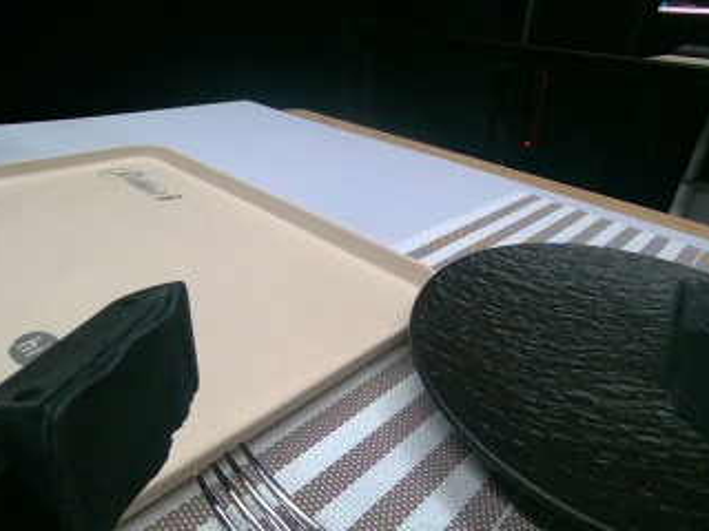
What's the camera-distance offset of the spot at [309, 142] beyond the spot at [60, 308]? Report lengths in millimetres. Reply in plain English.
The spot at [309, 142] is farther from the camera than the spot at [60, 308] by 313 millimetres.
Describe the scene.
A cream tray and a round black plate sit on a table, with a brown and white striped placemat beneath them. The tines of a metal fork show at the bottom, and dark gripper fingers reach in from the sides. The background is mostly dark, with a small red light.
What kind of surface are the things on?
A white tabletop with a placemat
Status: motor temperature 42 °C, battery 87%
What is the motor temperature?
42 °C
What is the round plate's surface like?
It has a rough, rippled texture like slate.
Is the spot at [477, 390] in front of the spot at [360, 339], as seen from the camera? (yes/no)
Yes.
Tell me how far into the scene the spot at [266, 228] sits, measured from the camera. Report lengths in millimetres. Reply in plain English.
The spot at [266, 228] has a depth from the camera of 347 millimetres.
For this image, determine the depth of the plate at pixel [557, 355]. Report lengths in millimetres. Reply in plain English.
Judging by eye, the plate at pixel [557, 355] is 224 millimetres from the camera.
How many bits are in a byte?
Eight bits
